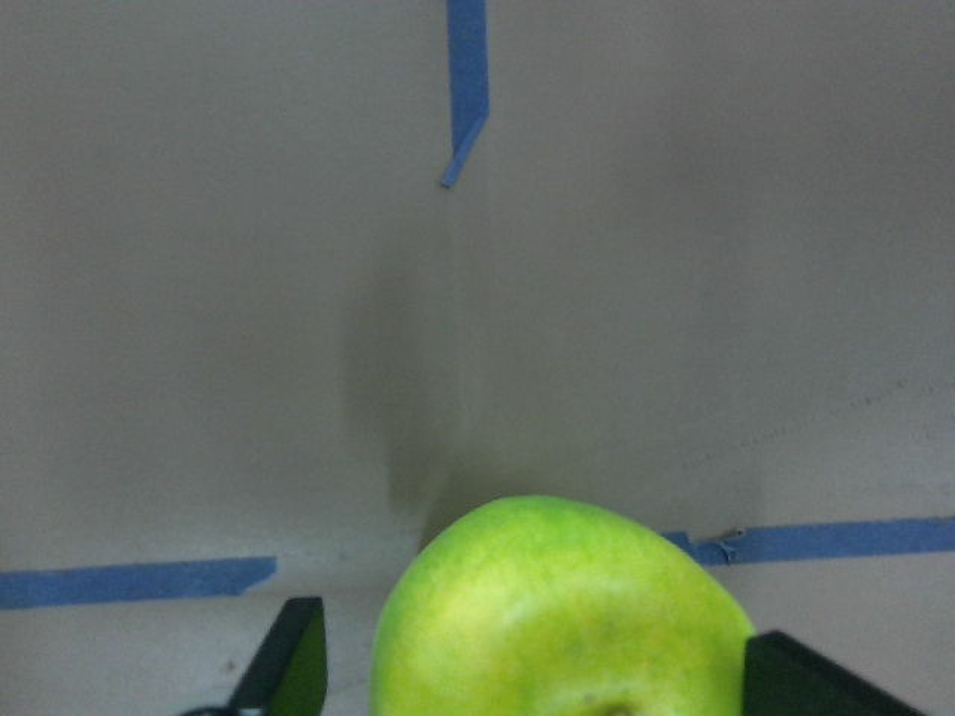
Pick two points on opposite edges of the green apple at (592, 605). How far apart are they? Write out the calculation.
True size ~ 7.8 cm
Edge pixels: (385, 605), (737, 605)
Size in pixels = 737 - 385 = 352 px
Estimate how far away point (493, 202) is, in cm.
18.0
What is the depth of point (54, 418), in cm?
17.8
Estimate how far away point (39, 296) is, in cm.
17.6
